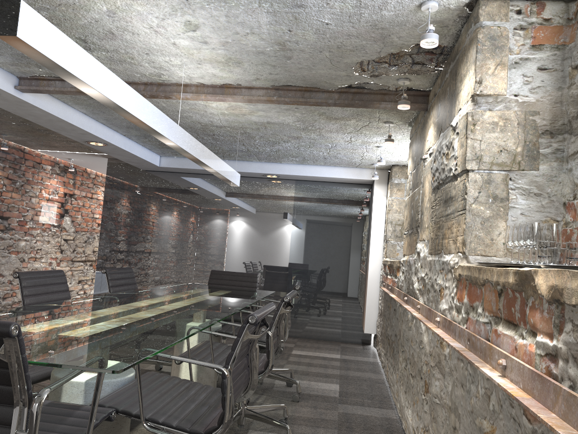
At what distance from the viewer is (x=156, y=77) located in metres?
3.32

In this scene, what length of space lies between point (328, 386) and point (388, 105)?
2299 mm

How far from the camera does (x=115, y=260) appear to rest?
6712 mm

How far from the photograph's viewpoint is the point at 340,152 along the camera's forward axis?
208 inches

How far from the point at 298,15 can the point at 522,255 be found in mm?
1422

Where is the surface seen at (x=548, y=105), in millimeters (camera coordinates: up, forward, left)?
(437, 1961, -1018)

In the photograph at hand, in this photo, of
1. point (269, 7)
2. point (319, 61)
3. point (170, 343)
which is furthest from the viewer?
point (319, 61)

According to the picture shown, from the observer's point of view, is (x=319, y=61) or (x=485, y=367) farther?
(x=319, y=61)

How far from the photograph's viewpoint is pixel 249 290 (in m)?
4.33

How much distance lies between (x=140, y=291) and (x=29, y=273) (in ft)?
2.59

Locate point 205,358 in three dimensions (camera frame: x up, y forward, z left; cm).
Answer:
(-76, 269, 45)

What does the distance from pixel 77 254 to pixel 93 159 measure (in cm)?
124

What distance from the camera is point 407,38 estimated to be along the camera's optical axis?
245 centimetres

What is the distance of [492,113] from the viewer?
6.48ft

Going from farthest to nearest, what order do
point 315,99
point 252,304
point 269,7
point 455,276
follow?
1. point 252,304
2. point 315,99
3. point 269,7
4. point 455,276

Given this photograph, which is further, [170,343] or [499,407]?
[170,343]

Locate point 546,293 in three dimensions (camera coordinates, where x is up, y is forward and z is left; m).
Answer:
(-0.16, 1.07, -0.55)

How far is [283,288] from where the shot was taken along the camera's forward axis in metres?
6.44

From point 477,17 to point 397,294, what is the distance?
7.60 feet

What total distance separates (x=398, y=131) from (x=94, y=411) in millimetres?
3333

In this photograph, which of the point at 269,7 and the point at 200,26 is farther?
the point at 200,26

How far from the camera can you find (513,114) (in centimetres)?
197

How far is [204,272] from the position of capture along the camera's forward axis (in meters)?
6.57
